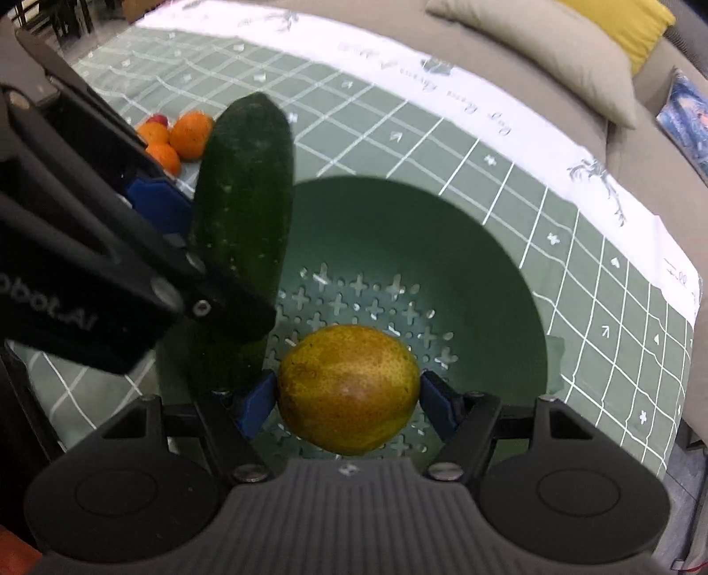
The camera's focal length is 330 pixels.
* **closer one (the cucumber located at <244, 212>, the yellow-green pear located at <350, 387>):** The cucumber
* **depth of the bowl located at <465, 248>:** 0.19 meters
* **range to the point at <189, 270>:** 0.07 meters
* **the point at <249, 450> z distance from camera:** 0.06 meters
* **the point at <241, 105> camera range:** 0.08 meters
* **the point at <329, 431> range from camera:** 0.12 meters
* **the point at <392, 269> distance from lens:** 0.23 meters
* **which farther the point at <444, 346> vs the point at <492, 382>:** The point at <444, 346>
